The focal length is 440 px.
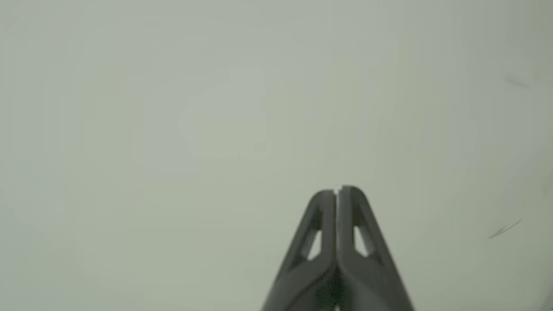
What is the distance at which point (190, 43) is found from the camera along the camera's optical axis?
20.59 inches

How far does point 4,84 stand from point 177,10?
0.736 ft

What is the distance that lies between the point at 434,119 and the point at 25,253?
607mm

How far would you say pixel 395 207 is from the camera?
2.094 ft

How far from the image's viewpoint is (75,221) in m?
0.639

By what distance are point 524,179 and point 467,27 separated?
0.251 metres

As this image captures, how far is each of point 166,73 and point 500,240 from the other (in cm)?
55.0

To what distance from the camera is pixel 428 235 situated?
0.665 meters

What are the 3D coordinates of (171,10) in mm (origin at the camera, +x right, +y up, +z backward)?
(-113, 157, -505)

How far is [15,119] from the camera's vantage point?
56.3cm

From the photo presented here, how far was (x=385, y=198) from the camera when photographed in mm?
629

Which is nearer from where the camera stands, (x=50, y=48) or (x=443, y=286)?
(x=50, y=48)

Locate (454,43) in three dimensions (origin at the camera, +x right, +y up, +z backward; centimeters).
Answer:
(21.1, 13.3, -52.1)

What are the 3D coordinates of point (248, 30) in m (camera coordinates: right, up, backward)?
(-0.030, 0.140, -0.516)

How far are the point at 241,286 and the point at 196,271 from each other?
0.076 metres

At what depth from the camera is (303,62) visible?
1.753 feet

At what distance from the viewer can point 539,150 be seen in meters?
0.592

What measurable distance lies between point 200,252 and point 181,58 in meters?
0.290

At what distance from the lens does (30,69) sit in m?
0.535

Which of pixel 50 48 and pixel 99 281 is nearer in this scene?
pixel 50 48

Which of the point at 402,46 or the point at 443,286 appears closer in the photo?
the point at 402,46
